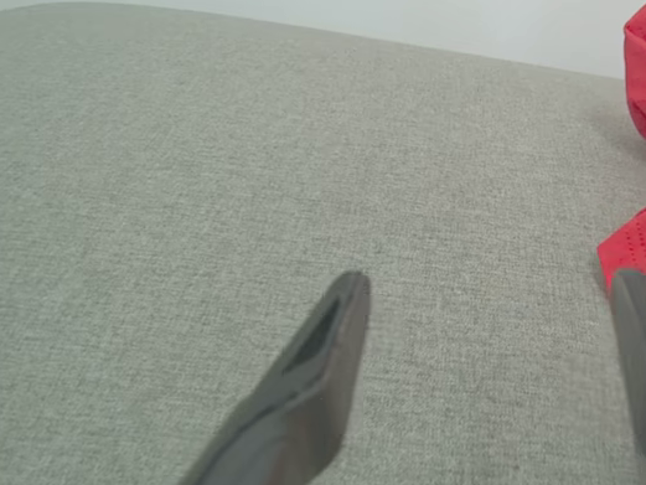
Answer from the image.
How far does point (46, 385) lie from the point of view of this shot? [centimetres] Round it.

21 centimeters

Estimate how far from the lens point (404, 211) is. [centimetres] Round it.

27 centimeters

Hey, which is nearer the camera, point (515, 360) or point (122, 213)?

point (515, 360)

